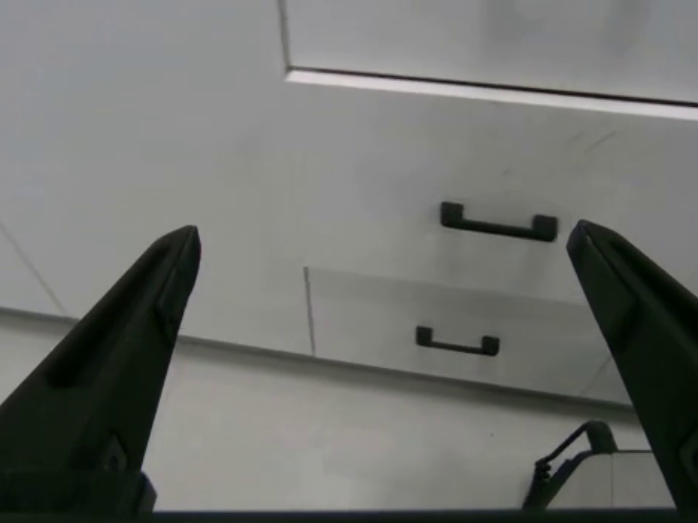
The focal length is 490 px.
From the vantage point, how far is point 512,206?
1.365ft

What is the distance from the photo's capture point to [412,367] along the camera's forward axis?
65.8cm

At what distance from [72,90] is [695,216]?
539 mm

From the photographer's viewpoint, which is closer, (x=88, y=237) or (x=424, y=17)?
(x=424, y=17)

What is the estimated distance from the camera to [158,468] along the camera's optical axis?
0.679 metres

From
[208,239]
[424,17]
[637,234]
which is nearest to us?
[424,17]

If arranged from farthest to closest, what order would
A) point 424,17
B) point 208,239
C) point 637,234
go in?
point 208,239
point 637,234
point 424,17

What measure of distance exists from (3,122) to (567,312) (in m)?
0.599

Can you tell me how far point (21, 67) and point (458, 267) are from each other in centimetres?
43.0

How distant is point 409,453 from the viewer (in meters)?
0.698

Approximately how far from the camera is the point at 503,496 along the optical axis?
2.172 ft

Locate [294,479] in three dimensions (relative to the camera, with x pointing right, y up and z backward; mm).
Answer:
(-76, -306, -674)

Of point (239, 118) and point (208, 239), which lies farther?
point (208, 239)

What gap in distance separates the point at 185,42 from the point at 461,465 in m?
0.627

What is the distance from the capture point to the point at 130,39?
380mm

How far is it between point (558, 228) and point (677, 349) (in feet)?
1.181

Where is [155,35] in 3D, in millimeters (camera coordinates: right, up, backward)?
(-147, 172, -373)

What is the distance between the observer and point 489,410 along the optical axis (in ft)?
2.428

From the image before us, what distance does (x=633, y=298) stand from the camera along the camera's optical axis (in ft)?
0.339

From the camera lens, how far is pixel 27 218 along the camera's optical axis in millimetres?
574

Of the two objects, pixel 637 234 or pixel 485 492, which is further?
pixel 485 492

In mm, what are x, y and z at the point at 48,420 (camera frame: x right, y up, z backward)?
(-46, -24, -74)

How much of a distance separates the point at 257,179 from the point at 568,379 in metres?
0.464
